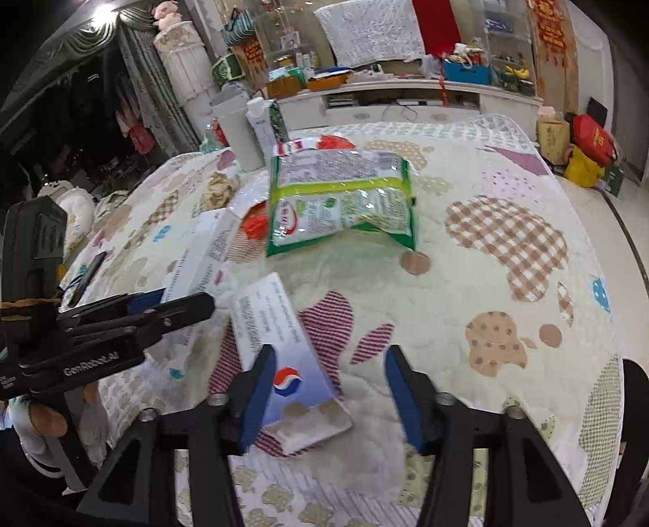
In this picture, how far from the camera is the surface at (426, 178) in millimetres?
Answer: roughly 266mm
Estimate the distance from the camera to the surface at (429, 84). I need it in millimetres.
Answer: roughly 1067mm
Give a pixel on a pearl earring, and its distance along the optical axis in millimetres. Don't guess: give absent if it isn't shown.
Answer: absent
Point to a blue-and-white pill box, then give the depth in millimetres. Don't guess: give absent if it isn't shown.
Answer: (284, 352), 150mm
